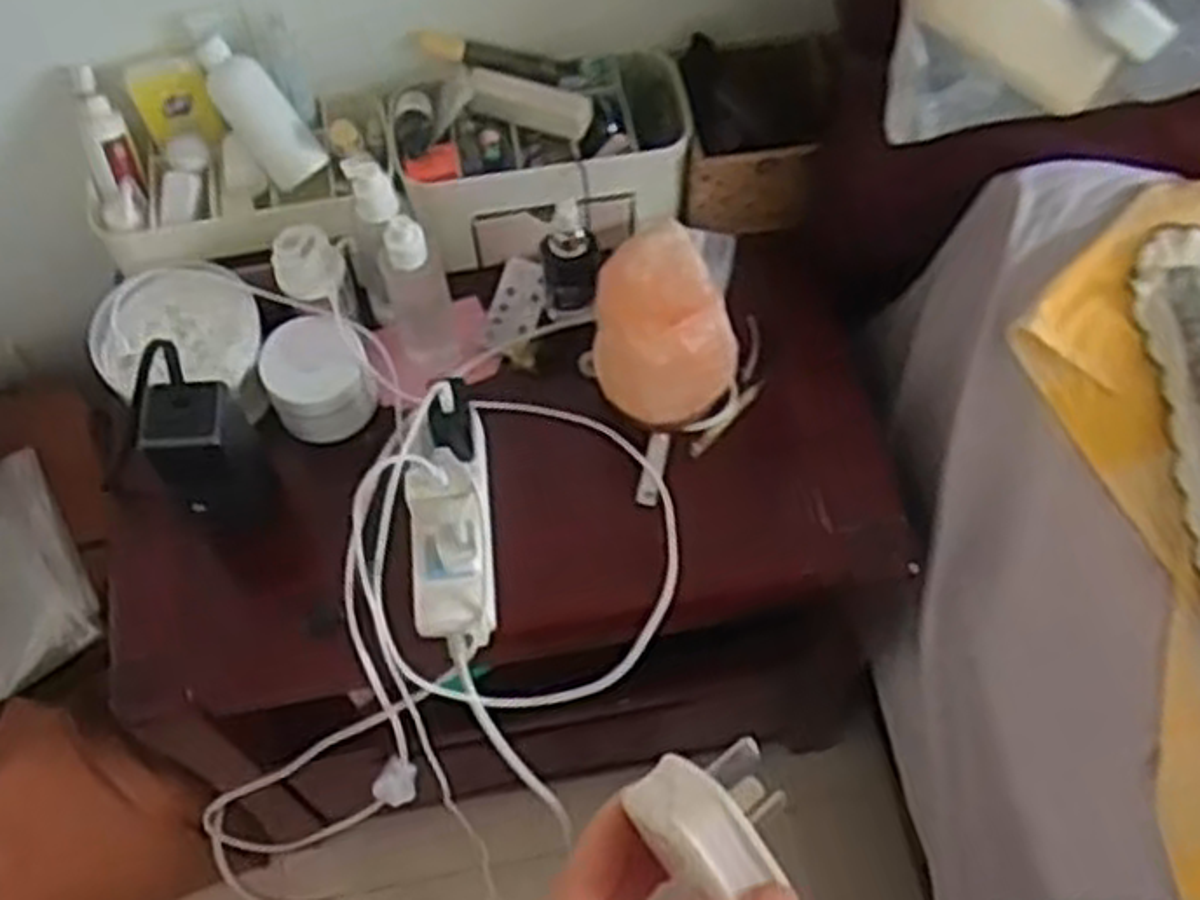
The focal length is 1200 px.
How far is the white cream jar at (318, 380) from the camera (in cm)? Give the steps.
Endpoints: (279, 326), (352, 437)
Real size: about 10.0 cm
Size in the image = sqrt((352 - 279)^2 + (437 - 326)^2) = 133 px
Depth = focal length * real size / size in the image = 1200 * 10.0 / 133 = 90.2 cm
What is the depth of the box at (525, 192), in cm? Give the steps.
Endpoints: (431, 241), (689, 106)
Real size: about 23.4 cm
Size in the image = sqrt((689 - 431)^2 + (241 - 106)^2) = 291 px
Depth = focal length * real size / size in the image = 1200 * 23.4 / 291 = 96.5 cm
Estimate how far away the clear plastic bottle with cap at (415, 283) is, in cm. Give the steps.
Endpoints: (400, 212), (437, 374)
Real size: about 12.4 cm
Size in the image = sqrt((437 - 400)^2 + (374 - 212)^2) = 166 px
Depth = focal length * real size / size in the image = 1200 * 12.4 / 166 = 89.6 cm
